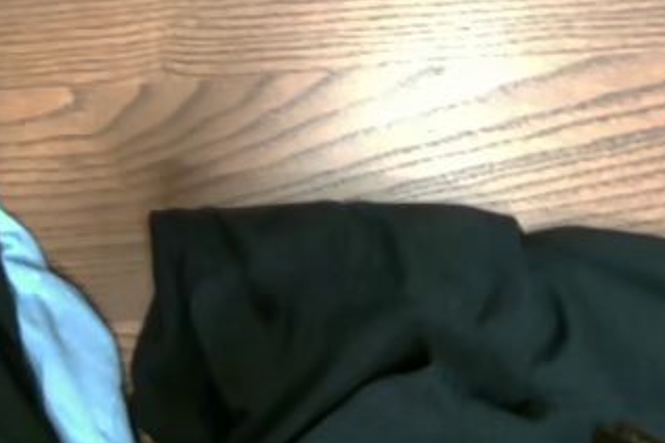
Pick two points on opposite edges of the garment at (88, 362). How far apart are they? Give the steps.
Physical span ≈ 4.4 cm
Endpoints: (37, 382), (118, 352)
Span in the image = sqrt((118 - 37)^2 + (382 - 352)^2) = 86 px
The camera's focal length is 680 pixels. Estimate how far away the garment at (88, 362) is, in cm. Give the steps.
Depth = focal length * physical span / span in the image = 680 * 4.4 / 86 = 34.8 cm
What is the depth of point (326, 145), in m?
0.344
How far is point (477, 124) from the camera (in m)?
0.339
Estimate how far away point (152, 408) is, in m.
0.356
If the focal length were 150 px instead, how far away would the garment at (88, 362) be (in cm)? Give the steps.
Depth = focal length * physical span / span in the image = 150 * 4.4 / 86 = 7.7 cm
